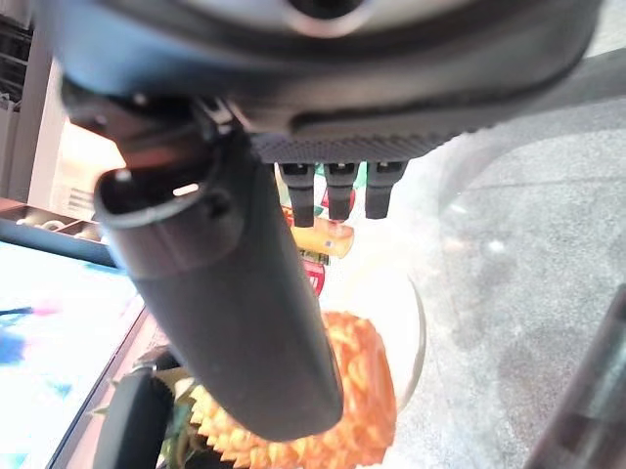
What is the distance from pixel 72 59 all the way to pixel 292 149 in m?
0.038

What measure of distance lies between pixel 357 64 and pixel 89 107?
0.130 ft

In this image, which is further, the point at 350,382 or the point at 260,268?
the point at 350,382

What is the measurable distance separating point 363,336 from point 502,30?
0.511 feet

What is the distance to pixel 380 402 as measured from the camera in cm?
14.1

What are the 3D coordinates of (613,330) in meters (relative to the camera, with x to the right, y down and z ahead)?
(0.150, 0.044, 0.141)

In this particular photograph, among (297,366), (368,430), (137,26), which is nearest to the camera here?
(137,26)

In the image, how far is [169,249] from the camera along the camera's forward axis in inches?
1.69

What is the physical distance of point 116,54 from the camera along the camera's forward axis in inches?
1.55

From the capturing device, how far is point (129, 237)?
0.042m

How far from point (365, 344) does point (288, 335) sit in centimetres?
12.0

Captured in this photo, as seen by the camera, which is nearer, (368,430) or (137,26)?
(137,26)

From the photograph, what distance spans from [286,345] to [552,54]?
66 mm

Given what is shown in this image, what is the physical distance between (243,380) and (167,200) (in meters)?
0.039

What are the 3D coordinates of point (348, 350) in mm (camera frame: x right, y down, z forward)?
(22, 59, 160)

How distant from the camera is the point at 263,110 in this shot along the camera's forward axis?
1.87 inches

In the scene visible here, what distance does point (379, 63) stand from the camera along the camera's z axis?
0.041 metres

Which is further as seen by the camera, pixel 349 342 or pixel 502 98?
pixel 349 342

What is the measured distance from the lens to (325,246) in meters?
0.469

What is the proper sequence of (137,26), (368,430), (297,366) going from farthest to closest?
(368,430), (297,366), (137,26)

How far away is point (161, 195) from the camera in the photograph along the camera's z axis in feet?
0.158

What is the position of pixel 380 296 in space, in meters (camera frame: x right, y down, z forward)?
(0.085, 0.064, 0.347)

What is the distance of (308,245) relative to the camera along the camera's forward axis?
1.536 feet
